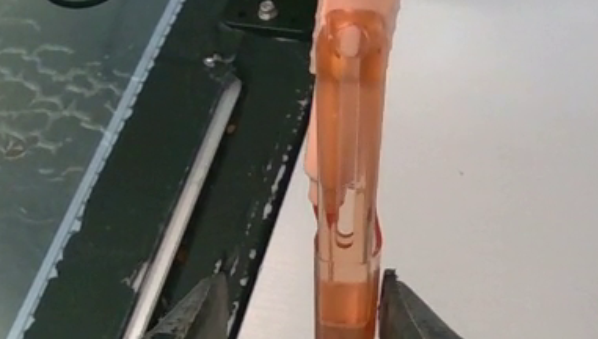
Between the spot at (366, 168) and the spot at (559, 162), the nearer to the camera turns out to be the spot at (366, 168).
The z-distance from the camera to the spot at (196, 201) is 425 millimeters.
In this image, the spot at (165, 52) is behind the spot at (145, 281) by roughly 93 millimeters.
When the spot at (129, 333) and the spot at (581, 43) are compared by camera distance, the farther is the spot at (581, 43).
